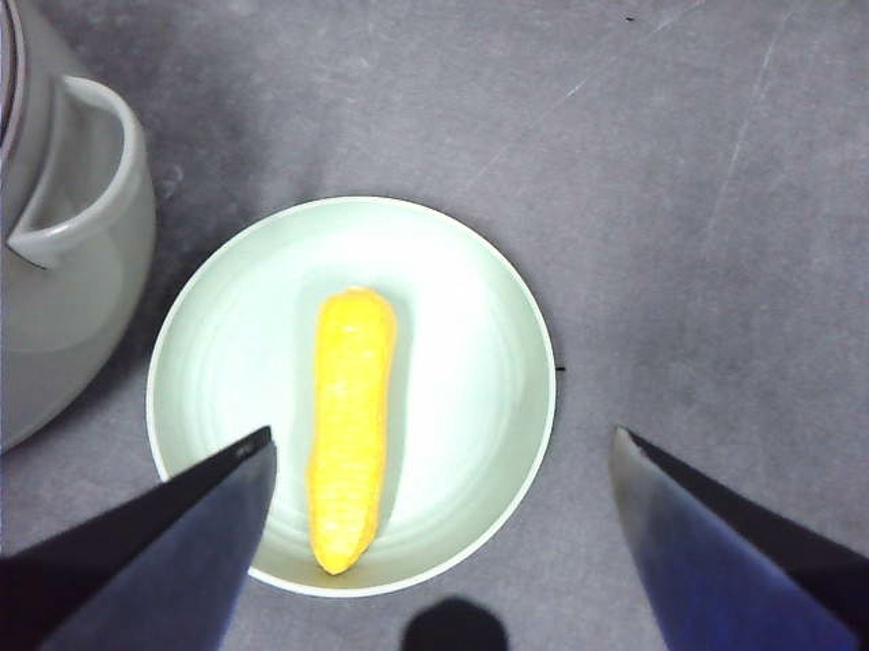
Question: Tell me if the tool tip is pointed at the plate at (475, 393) with no more than 2 inches of miss.
Answer: No.

Question: how far do the fingers have to go forward to get to the plate
Tell me briefly.
Answer: About 6.8 inches along the axis.

Question: Current distance from fingertips to the corn? Tell me briefly.
Answer: About 6.2 inches from the corn.

